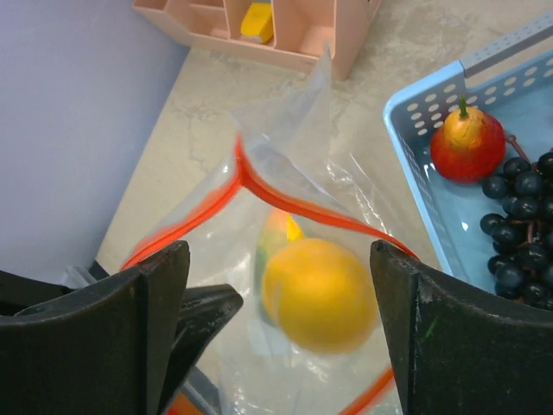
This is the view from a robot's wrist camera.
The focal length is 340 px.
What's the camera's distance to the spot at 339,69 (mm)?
370 millimetres

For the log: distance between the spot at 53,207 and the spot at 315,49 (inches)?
17.7 inches

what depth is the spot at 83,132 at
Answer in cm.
51.0 centimetres

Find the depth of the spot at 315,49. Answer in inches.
16.3 inches

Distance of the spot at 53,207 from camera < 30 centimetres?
nope

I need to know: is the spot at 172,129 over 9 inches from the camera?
yep

